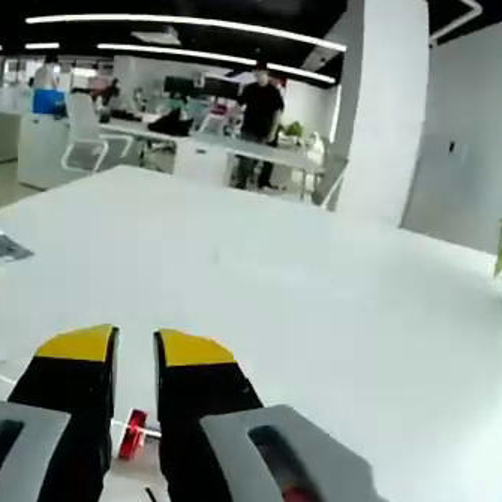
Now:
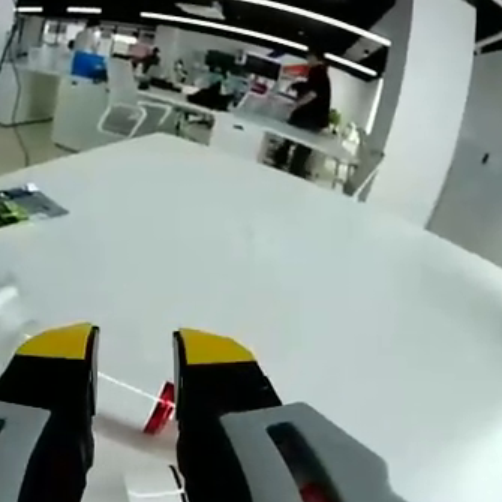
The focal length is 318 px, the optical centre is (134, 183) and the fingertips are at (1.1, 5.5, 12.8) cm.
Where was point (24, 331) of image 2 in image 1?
out of view
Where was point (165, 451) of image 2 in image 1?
[142, 474]
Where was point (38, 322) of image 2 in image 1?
[8, 362]
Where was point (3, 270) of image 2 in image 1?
out of view
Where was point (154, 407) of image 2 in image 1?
[124, 434]
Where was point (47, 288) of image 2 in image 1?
[16, 327]
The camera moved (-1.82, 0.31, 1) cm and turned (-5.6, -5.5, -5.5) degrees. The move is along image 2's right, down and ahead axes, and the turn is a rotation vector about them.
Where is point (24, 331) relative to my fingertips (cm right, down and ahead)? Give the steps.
In image 1: out of view, so can't triangulate
Depth by eye ≈ 25.6 cm
Right of the camera ≈ -10.0 cm
Down from the camera ≈ 13.6 cm
Offset = (right, down, depth) − fingertips = (-10.0, 13.6, 25.6) − (1.1, 5.5, 12.8) = (-11.1, 8.1, 12.8) cm
If I closed now, would that point be between the fingertips? no
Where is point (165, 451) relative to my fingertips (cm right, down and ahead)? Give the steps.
In image 1: (142, 474)
Lens distortion: too large to triangulate
Depth by eye ≈ 17.0 cm
Right of the camera ≈ 2.3 cm
Down from the camera ≈ 19.7 cm
Offset = (right, down, depth) − fingertips = (2.3, 19.7, 17.0) − (1.1, 5.5, 12.8) = (1.2, 14.2, 4.2) cm
If I closed now, would that point be between the fingertips? no
